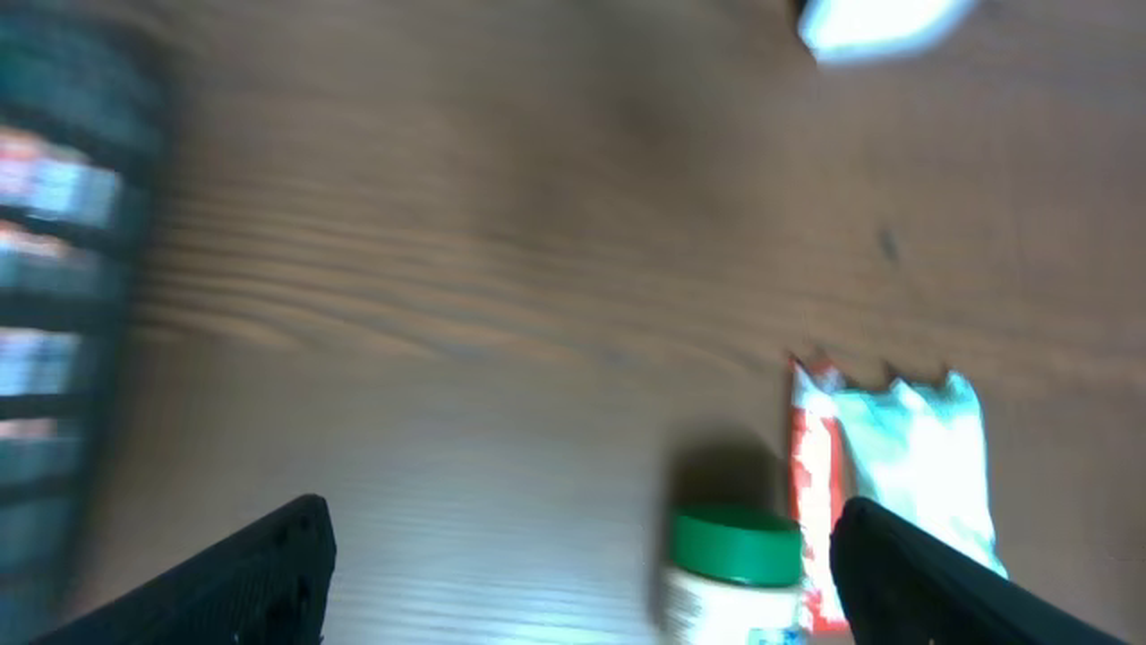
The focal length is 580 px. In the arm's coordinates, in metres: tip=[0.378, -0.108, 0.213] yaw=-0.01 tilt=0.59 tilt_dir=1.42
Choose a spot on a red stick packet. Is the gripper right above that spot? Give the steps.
Red stick packet: at (817, 445)
Where the gripper would land: (534, 437)
Offset right in the image ≈ 0.152 m
Offset up in the image ≈ -0.001 m
Image right, in the arm's axes = (cos(yaw), sin(yaw)) = (cos(-0.01), sin(-0.01)) = (1.000, -0.010)
Image up, in the arm's axes = (-sin(yaw), cos(yaw)) = (0.010, 1.000)
Move = offset right × image right + offset up × image up = 0.152 × (1.000, -0.010) + (-0.001) × (0.010, 1.000) = (0.152, -0.003) m
Target = tip + move = (0.378, -0.108) + (0.152, -0.003) = (0.530, -0.111) m
Distance to move = √(0.152² + (-0.003)²) = 0.152 m
Lined up (within 0.02 m)? 0.152 ≥ 0.02, so no
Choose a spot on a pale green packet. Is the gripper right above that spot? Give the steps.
Pale green packet: at (914, 423)
Where the gripper would land: (534, 437)
Offset right in the image ≈ 0.198 m
Offset up in the image ≈ 0.010 m
Image right, in the arm's axes = (cos(yaw), sin(yaw)) = (cos(-0.01), sin(-0.01)) = (1.000, -0.010)
Image up, in the arm's axes = (-sin(yaw), cos(yaw)) = (0.010, 1.000)
Move = offset right × image right + offset up × image up = 0.198 × (1.000, -0.010) + 0.010 × (0.010, 1.000) = (0.198, 0.008) m
Target = tip + move = (0.378, -0.108) + (0.198, 0.008) = (0.576, -0.100) m
Distance to move = √(0.198² + 0.008²) = 0.198 m
Lined up (within 0.02 m)? 0.198 ≥ 0.02, so no
